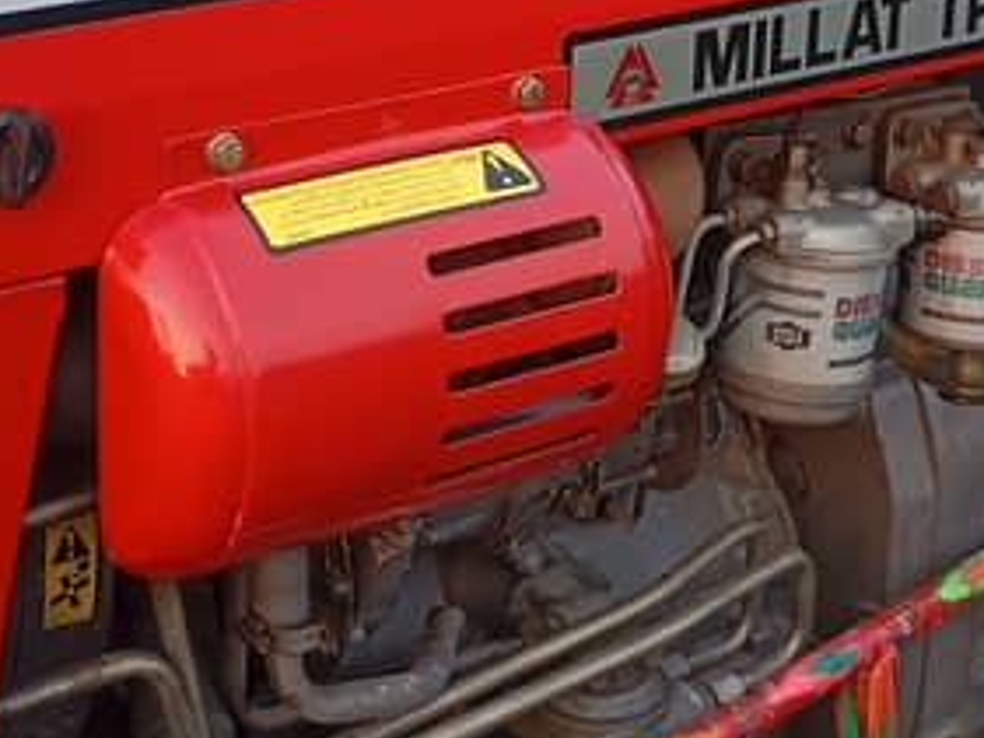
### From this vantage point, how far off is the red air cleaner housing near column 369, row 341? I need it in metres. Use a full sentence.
The estimated depth of the red air cleaner housing near column 369, row 341 from the camera is 1.75 metres.

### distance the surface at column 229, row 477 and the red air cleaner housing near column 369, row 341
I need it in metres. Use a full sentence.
The 3D distance between the surface at column 229, row 477 and the red air cleaner housing near column 369, row 341 comes to 0.10 metres.

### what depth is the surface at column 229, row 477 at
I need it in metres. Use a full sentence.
The distance from the camera to the surface at column 229, row 477 is 1.72 metres.

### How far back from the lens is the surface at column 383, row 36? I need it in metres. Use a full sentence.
The surface at column 383, row 36 sits 1.82 metres from the camera.

